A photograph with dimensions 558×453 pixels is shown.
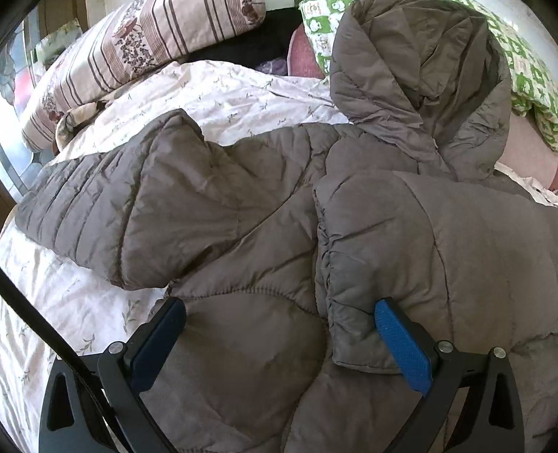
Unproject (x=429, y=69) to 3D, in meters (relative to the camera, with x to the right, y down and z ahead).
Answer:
(0.200, -0.213, 0.192)

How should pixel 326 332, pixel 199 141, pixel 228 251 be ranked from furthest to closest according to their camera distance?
pixel 199 141 > pixel 228 251 > pixel 326 332

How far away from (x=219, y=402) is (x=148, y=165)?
15.5 centimetres

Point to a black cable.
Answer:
(36, 325)

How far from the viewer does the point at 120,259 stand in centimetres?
11.0

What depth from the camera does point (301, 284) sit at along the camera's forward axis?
0.393 feet

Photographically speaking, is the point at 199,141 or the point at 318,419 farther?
the point at 199,141

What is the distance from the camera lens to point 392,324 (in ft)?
0.272

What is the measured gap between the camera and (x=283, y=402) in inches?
3.17

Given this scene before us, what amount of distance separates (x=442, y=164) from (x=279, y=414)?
10.96 inches

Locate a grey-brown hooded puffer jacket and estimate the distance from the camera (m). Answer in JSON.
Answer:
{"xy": [228, 217], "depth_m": 0.138}

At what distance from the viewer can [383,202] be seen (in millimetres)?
120

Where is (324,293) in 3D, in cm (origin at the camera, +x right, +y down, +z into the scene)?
(2.5, 3.6, 11.6)

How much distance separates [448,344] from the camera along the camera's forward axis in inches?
2.30

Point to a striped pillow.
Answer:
(137, 46)

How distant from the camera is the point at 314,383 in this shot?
87mm

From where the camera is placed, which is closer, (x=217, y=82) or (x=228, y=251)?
(x=228, y=251)

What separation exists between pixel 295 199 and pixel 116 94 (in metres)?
0.497

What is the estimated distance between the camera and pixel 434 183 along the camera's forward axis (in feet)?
0.433

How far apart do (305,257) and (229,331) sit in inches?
2.39

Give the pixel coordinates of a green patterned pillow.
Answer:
[530, 82]
